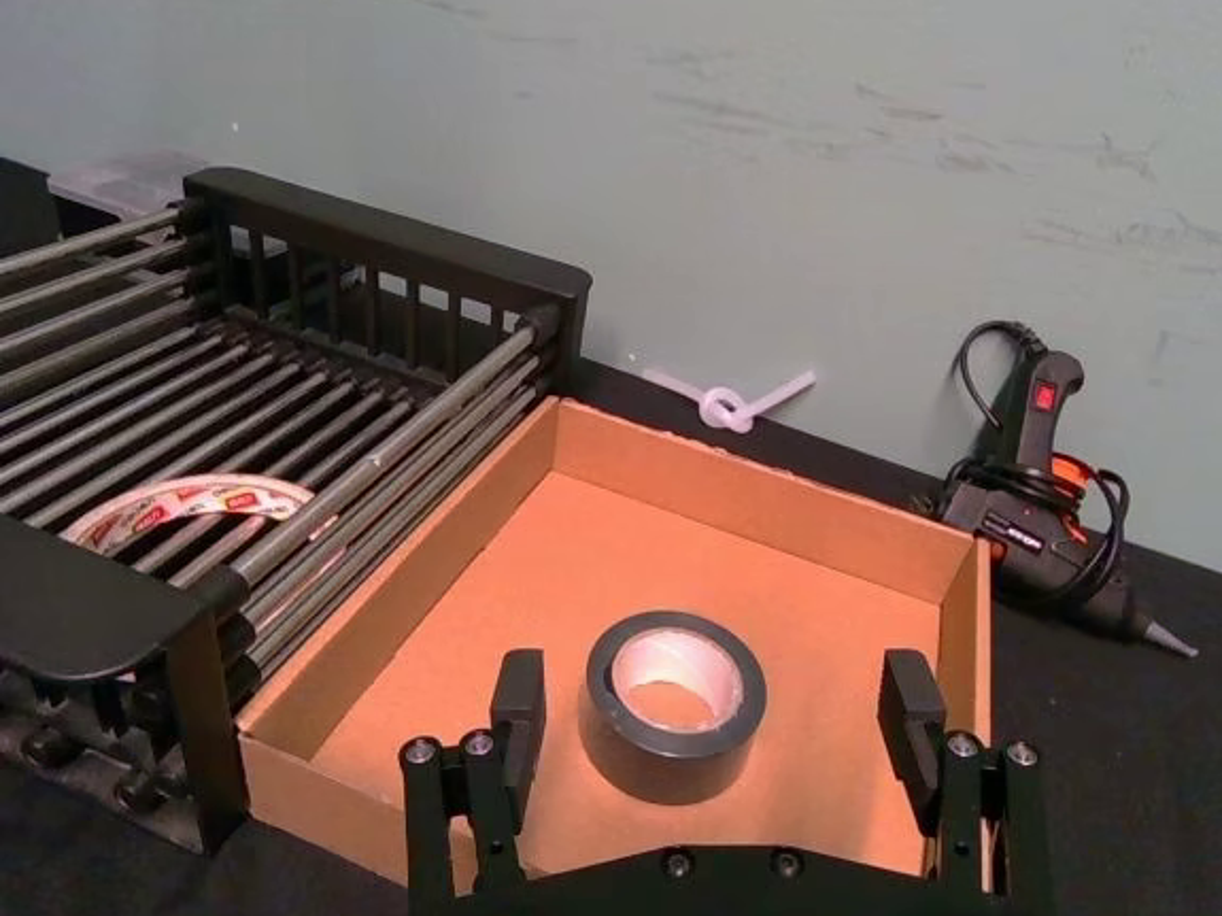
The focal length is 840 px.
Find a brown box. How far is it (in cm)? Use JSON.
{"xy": [598, 519], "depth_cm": 37.5}
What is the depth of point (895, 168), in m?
0.389
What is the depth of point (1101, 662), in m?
0.353
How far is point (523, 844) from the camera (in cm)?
24.5
